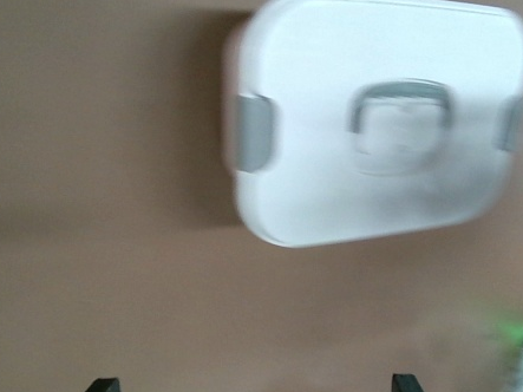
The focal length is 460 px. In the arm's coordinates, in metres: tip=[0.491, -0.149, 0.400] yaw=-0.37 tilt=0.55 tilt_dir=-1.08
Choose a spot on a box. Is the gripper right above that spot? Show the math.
Box: pixel (379, 30)
Where the gripper would land: (120, 129)
Error right in the picture: about 0.225 m
Error up in the picture: about 0.099 m
Picture right, in the arm's axes = (cos(yaw), sin(yaw)) = (cos(-0.37), sin(-0.37)) = (0.932, -0.362)
Picture up, in the arm's axes = (-sin(yaw), cos(yaw)) = (0.362, 0.932)
Move = error right * picture right + error up * picture up = 0.225 * (0.932, -0.362) + 0.099 * (0.362, 0.932) = (0.246, 0.011) m
Target = tip + move = (0.491, -0.149) + (0.246, 0.011) = (0.737, -0.138) m
Length of the move = sqrt(0.246^2 + 0.011^2) = 0.246 m
Lined up (within 0.02 m)? 0.246 >= 0.02, so no
